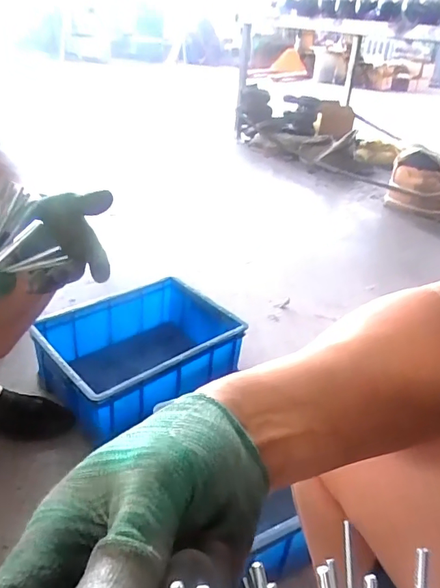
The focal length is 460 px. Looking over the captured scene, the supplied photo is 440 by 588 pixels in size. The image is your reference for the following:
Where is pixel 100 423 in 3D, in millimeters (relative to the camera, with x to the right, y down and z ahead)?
(-224, 243, 862)

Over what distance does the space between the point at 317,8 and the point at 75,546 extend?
9.366ft

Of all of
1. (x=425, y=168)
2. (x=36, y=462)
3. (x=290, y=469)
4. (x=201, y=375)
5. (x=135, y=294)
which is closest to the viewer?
(x=290, y=469)

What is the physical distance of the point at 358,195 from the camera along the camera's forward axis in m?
2.511

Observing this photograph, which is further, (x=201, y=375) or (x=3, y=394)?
(x=201, y=375)

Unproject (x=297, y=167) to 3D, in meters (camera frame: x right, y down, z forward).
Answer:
(0.475, -0.775, 2.821)

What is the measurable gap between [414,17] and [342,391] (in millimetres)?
2320

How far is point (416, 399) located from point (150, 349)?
0.946 meters

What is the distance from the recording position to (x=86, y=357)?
1129mm

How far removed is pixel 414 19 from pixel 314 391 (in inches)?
90.69

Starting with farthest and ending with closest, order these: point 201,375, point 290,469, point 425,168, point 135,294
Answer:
1. point 425,168
2. point 135,294
3. point 201,375
4. point 290,469

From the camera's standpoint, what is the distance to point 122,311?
3.742ft

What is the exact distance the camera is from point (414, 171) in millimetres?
2101

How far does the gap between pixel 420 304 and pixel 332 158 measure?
244.0cm

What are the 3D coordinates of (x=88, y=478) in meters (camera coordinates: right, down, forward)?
(-0.056, 0.078, 0.194)

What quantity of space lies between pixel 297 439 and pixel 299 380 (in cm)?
3.5

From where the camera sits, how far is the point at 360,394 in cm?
28.3

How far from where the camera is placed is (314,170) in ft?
9.200

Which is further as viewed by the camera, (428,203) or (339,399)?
(428,203)

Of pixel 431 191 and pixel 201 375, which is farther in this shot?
pixel 431 191

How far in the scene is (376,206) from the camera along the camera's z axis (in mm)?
2321

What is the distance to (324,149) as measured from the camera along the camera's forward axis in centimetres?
265.9

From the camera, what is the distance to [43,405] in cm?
94.2
